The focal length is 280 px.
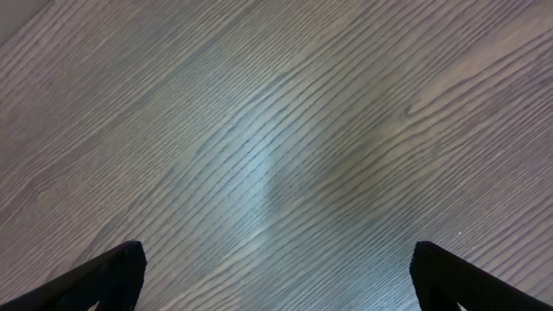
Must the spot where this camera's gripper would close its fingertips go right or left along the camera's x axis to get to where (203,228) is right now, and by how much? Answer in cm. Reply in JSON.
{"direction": "left", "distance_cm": 8.2}

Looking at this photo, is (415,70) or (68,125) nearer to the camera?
(415,70)

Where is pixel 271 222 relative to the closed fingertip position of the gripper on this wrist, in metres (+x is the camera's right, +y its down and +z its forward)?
(-0.002, 0.043, 0.224)

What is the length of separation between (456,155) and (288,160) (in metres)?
0.18

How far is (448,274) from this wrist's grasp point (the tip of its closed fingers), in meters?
0.05

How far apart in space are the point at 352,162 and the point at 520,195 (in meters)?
0.18

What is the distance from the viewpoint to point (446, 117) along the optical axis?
0.999 feet

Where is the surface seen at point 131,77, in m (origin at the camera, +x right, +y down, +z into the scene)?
(-0.169, -0.092, 0.332)

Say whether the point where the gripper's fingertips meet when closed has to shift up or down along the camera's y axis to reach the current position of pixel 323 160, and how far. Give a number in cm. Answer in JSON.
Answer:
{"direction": "up", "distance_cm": 2.8}

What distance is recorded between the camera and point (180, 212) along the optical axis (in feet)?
1.07

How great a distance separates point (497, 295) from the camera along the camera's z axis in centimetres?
5.9

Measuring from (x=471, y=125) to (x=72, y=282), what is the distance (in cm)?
35.9

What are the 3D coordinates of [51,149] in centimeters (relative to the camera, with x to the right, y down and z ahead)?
(-27.3, -0.6, 34.0)

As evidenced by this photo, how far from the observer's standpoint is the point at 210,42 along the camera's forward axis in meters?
0.32

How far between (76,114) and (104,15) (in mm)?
123

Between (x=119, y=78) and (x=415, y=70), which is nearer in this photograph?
(x=415, y=70)

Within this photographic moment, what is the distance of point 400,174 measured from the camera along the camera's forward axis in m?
0.31

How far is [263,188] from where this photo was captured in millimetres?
320

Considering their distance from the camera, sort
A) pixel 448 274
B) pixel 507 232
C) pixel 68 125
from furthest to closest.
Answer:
pixel 68 125 > pixel 507 232 > pixel 448 274

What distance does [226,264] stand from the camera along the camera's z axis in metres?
0.32

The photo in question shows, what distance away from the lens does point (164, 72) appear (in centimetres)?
32.9

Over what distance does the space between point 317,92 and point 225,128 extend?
0.11 metres

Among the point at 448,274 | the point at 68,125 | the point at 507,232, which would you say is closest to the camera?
the point at 448,274

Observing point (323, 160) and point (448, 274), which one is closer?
point (448, 274)

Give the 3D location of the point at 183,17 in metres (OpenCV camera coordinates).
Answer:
(-0.106, -0.160, 0.327)

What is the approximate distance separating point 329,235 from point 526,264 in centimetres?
21.1

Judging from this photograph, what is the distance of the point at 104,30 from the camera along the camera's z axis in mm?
334
